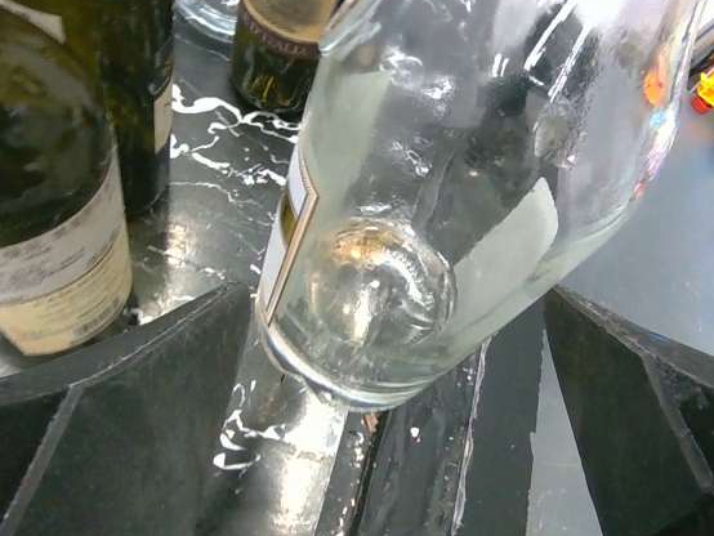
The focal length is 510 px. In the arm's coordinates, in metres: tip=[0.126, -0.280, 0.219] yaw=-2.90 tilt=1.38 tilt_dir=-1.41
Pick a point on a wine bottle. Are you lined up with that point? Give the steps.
Wine bottle: at (65, 244)
Going straight down, the gripper lands at: (270, 405)
Gap right in the image ≈ -0.097 m
Gap up in the image ≈ 0.018 m
Image right, in the arm's axes = (cos(yaw), sin(yaw)) = (cos(-2.90), sin(-2.90)) = (-0.971, -0.239)
Image up, in the arm's axes = (-sin(yaw), cos(yaw)) = (0.239, -0.971)
Move = gap right * image right + gap up * image up = -0.097 * (-0.971, -0.239) + 0.018 * (0.239, -0.971) = (0.098, 0.006) m
Goal = tip + move = (0.126, -0.280) + (0.098, 0.006) = (0.224, -0.274) m
Distance to move = sqrt(0.098^2 + 0.006^2) = 0.098 m
Lined up (within 0.02 m)? 0.098 >= 0.02, so no
